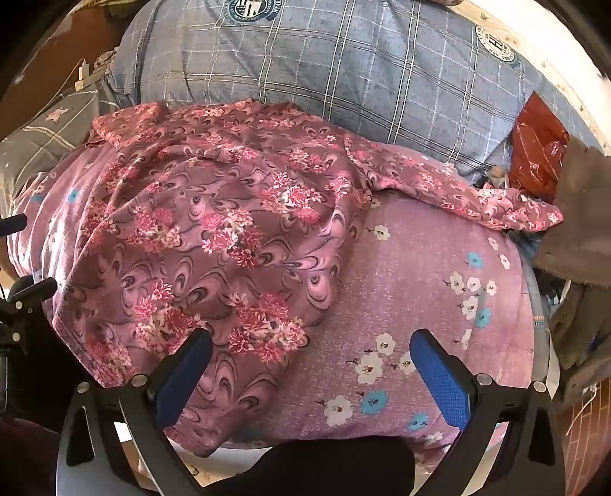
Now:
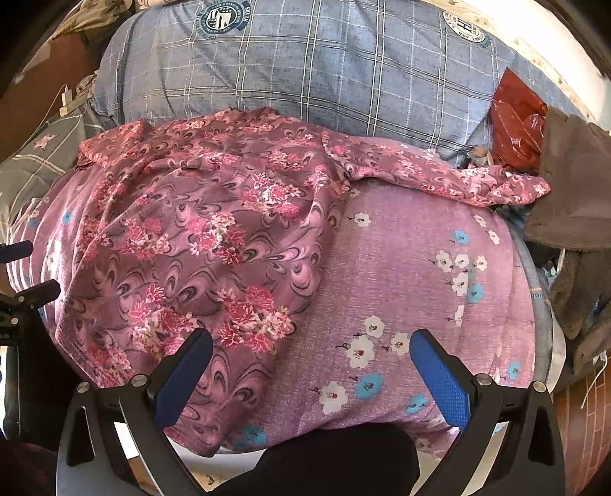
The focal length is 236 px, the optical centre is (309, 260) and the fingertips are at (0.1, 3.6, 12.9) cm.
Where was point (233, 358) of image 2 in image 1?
[241, 366]
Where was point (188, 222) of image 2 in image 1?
[202, 217]
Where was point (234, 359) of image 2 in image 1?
[242, 367]
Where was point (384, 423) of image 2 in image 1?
[386, 436]
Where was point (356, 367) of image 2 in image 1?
[363, 383]
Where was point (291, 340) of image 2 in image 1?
[302, 352]
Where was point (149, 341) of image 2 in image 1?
[153, 340]
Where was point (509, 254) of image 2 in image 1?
[517, 280]
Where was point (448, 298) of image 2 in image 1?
[457, 320]
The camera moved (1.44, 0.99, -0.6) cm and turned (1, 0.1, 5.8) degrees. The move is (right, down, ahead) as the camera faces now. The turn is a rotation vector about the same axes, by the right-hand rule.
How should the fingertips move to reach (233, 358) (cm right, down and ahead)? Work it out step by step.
In image 1: (241, 366)
Lens distortion: too large to triangulate
Estimated depth ≈ 14.7 cm
Right of the camera ≈ -5.2 cm
Down from the camera ≈ 6.8 cm
Offset = (right, down, depth) - fingertips = (-5.2, 6.8, 14.7) - (0.1, 3.6, 12.9) = (-5.3, 3.2, 1.8) cm
Between the fingers? no
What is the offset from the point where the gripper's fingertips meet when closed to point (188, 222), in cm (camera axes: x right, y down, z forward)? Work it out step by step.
In image 1: (202, 217)
Lens distortion: too large to triangulate
Estimated depth ≈ 19.4 cm
Right of the camera ≈ -11.0 cm
Down from the camera ≈ -3.5 cm
Offset = (right, down, depth) - fingertips = (-11.0, -3.5, 19.4) - (0.1, 3.6, 12.9) = (-11.1, -7.1, 6.5) cm
Between the fingers? no
